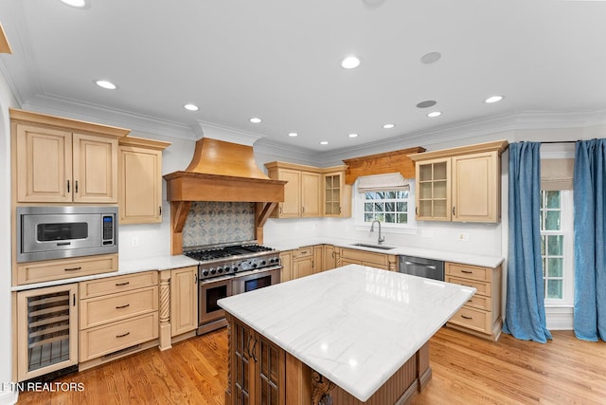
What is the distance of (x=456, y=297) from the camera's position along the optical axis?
5.91 feet

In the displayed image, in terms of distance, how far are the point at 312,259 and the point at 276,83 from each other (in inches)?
119

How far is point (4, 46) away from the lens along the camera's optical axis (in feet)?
4.04

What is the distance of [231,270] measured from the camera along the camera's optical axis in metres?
3.30

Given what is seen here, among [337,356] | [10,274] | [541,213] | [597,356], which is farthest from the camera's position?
[541,213]

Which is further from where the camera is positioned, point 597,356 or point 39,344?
point 597,356

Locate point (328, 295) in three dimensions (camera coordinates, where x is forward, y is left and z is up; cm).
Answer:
(184, -18, -65)

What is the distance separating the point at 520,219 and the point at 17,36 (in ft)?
15.5

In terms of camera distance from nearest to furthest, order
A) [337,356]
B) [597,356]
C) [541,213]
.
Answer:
[337,356], [597,356], [541,213]

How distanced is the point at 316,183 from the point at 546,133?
3271 millimetres

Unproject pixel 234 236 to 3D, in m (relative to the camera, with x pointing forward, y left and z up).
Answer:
(4.07, 1.06, -0.53)

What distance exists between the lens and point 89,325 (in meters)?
2.42

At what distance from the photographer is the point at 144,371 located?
244cm

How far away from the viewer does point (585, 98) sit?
8.57 feet

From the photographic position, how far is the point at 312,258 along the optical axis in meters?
4.54

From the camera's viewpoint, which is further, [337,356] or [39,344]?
[39,344]

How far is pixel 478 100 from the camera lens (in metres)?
2.68

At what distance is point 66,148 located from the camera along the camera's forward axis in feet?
7.79

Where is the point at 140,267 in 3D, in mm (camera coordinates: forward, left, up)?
(2773, 1713, -689)

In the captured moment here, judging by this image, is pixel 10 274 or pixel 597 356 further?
pixel 597 356

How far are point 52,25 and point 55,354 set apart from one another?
2584 mm

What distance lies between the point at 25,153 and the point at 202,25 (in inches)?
75.1

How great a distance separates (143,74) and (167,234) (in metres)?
1.98
